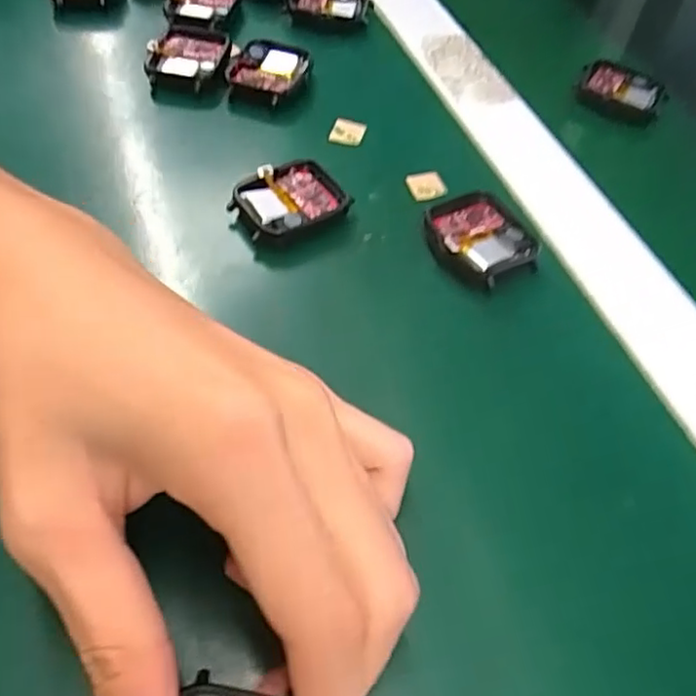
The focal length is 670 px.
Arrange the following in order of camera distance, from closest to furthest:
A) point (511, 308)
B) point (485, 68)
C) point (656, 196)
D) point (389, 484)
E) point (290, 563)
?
1. point (290, 563)
2. point (389, 484)
3. point (511, 308)
4. point (485, 68)
5. point (656, 196)

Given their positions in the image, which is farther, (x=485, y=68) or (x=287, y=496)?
(x=485, y=68)

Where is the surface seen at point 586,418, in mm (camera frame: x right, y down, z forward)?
(89, 26, 250)

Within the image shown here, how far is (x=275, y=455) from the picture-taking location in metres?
0.14

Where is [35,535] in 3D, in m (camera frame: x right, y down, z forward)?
(-0.071, 0.043, 0.152)

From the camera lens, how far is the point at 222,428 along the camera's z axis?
0.472ft

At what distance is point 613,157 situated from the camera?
1.18 meters

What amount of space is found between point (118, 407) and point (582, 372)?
177mm

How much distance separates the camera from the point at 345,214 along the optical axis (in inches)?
11.36

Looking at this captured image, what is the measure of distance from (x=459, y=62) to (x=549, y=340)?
19.1cm

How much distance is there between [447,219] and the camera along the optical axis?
283mm

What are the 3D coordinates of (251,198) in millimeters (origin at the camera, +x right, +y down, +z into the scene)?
(-41, -63, 280)

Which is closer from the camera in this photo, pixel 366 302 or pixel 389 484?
pixel 389 484

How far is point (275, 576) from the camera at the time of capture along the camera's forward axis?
0.14 meters

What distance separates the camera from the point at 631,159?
118.6 cm

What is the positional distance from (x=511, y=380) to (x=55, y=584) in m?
0.18

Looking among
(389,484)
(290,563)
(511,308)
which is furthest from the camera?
(511,308)

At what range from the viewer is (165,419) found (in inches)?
5.83

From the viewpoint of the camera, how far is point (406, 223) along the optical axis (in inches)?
11.54

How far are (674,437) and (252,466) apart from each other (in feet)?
0.55

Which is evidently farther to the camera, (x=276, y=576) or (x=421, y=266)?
(x=421, y=266)

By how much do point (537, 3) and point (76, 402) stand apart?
1.80 meters

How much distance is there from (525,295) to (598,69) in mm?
174
